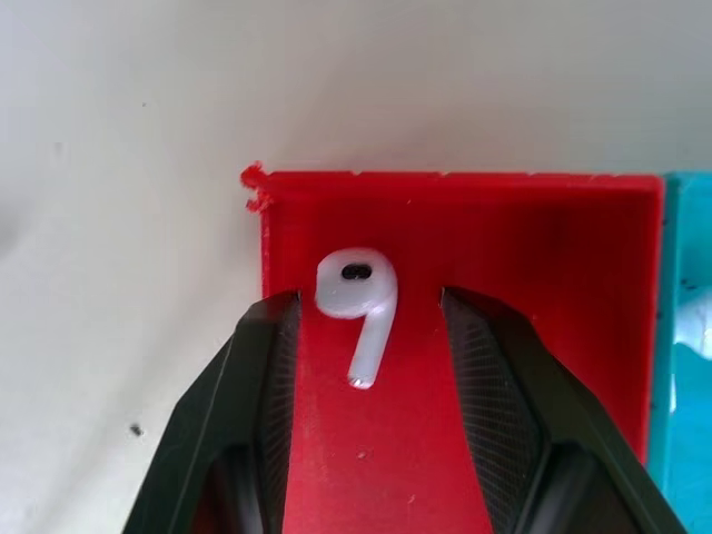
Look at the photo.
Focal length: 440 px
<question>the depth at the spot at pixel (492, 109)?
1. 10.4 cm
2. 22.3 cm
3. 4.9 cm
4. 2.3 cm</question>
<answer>1. 10.4 cm</answer>
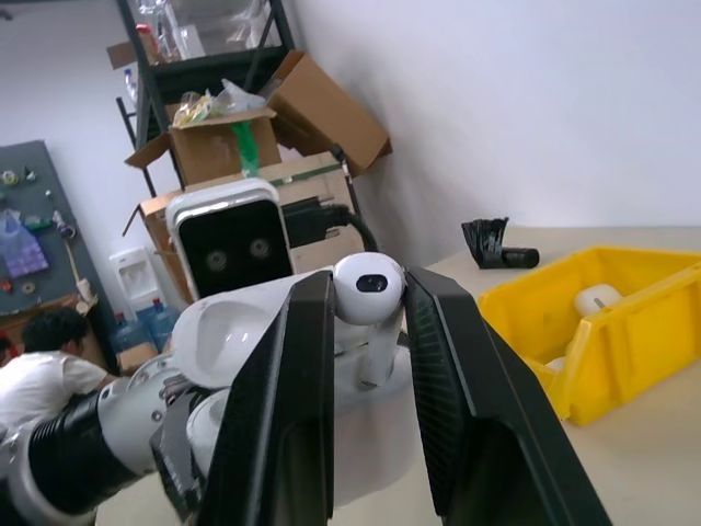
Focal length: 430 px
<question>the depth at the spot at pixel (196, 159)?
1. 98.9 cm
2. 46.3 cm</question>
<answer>1. 98.9 cm</answer>
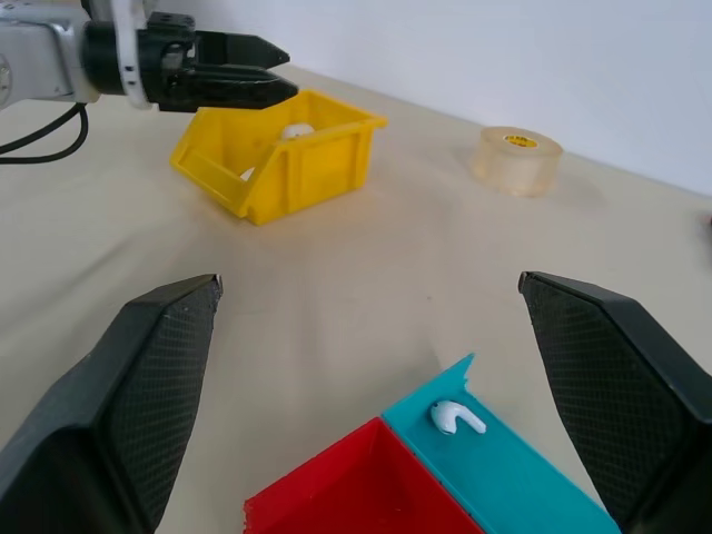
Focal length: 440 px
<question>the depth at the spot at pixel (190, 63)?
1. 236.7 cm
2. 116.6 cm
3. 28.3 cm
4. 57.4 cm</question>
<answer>3. 28.3 cm</answer>
